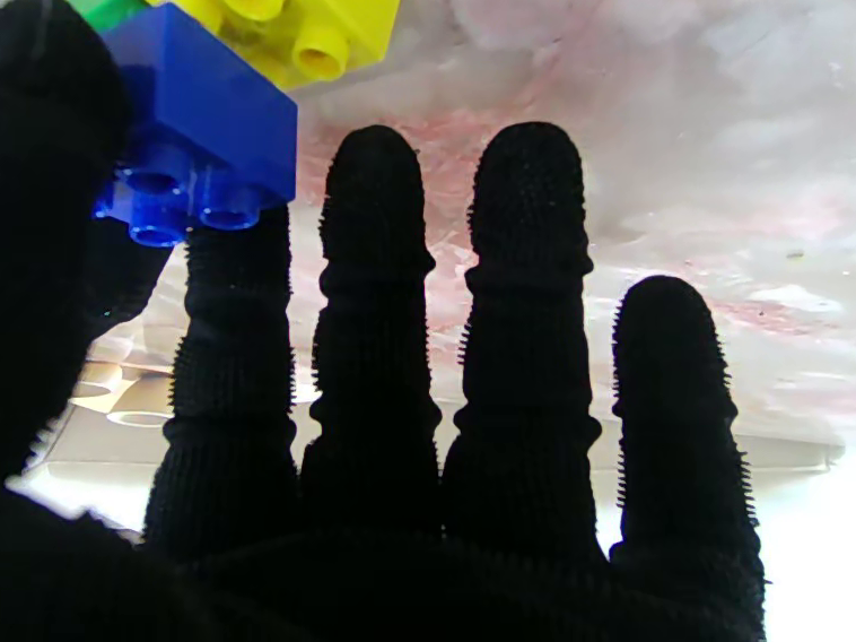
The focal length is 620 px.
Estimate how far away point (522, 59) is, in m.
0.128
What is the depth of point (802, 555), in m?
0.373
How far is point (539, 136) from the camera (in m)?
0.111
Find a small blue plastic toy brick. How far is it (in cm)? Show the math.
Location: (209, 159)
Endpoints: (194, 226), (202, 27)
Size in the image = sqrt((202 - 194)^2 + (226 - 27)^2) = 199 px
True size: about 3.4 cm
Depth = focal length * true size / size in the image = 620 * 3.4 / 199 = 10.6 cm
